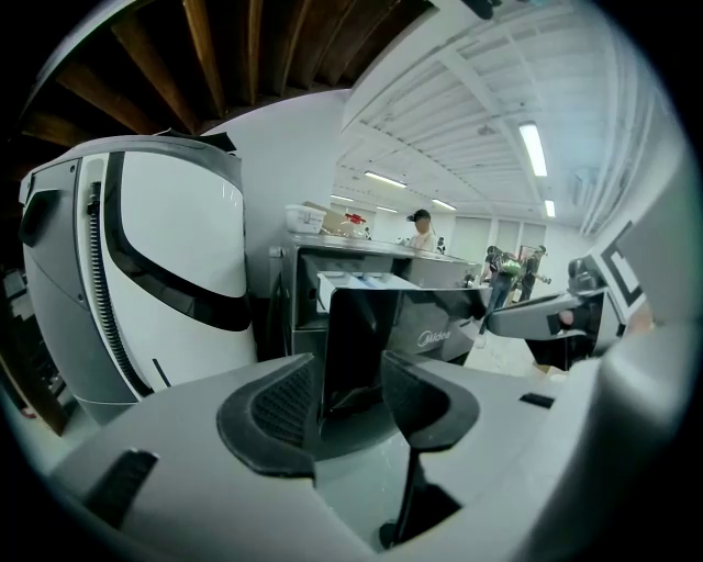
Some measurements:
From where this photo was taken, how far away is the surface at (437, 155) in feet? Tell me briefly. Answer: 8.3 ft.
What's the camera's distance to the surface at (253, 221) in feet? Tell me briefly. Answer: Its depth is about 4.4 ft.
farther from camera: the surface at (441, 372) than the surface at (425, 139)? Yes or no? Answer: No.
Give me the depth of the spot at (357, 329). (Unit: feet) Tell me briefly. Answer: Roughly 0.4 ft from the viewpoint.
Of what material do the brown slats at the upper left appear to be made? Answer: Wood
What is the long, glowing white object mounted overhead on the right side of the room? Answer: A ceiling light
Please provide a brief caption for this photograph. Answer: Robot gripper facing a Midea appliance in a workshop
